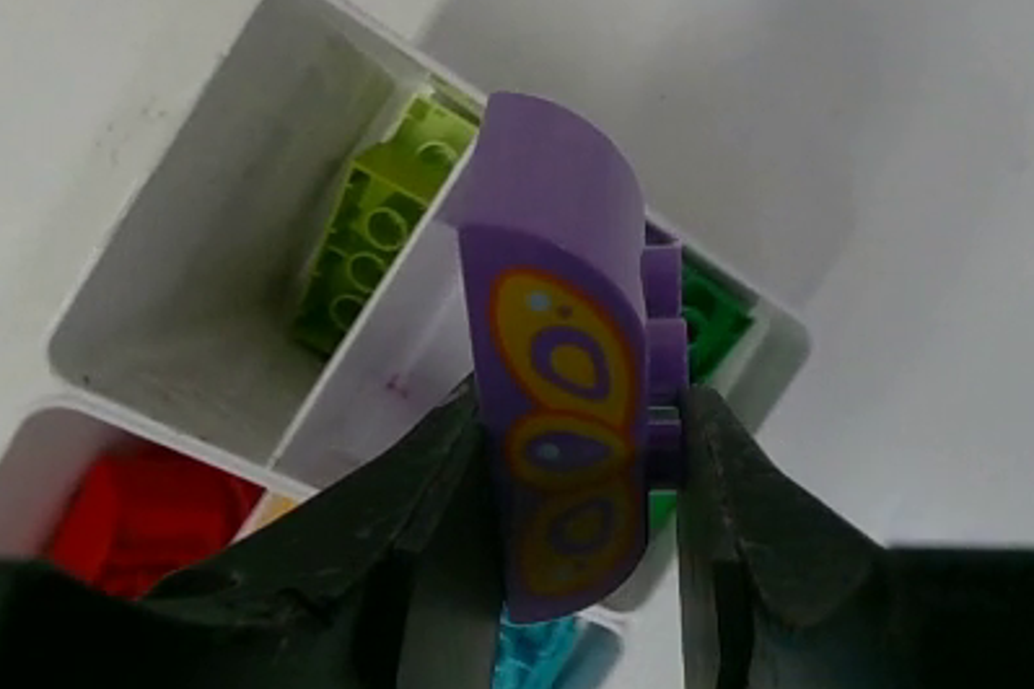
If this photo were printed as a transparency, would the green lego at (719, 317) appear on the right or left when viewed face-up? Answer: right
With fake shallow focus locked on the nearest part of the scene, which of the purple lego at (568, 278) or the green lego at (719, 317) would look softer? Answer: the green lego
